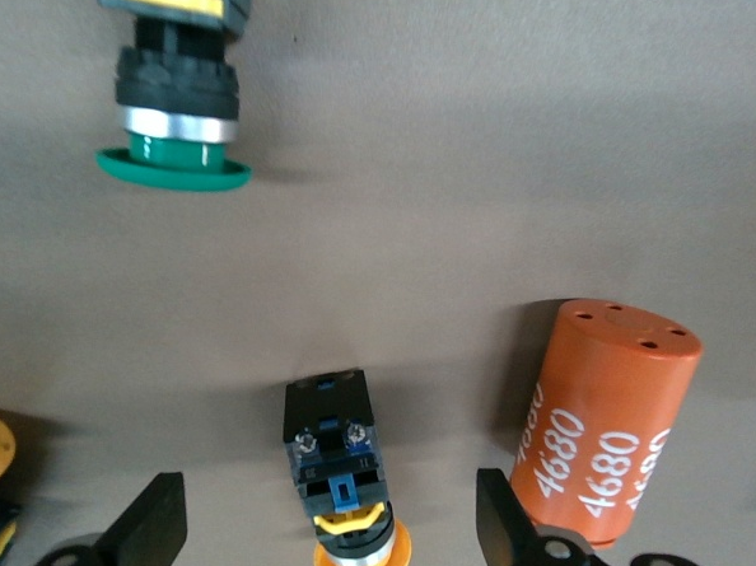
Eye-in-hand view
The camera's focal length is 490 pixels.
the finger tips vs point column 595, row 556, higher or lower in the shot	Higher.
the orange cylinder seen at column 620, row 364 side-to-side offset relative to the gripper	Right by 4 inches.
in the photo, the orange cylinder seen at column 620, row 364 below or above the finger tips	Above.
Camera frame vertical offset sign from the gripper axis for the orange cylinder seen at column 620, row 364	Up.
